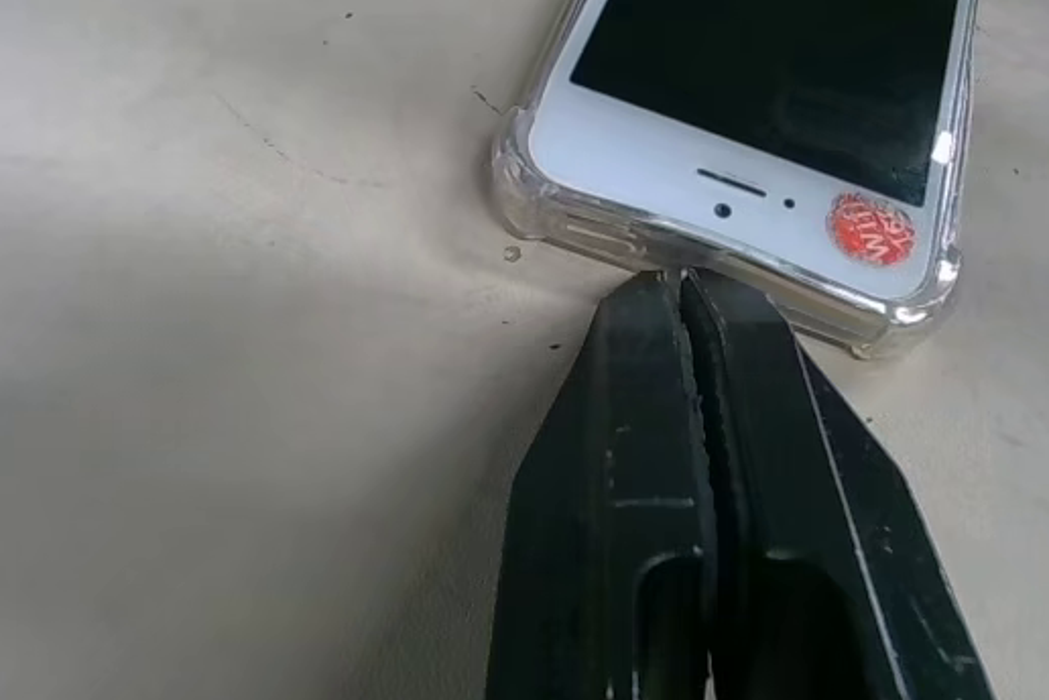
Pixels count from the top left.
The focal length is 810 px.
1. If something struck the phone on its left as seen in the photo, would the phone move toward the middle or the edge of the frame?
the edge
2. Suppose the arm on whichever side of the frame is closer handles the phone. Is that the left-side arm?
no
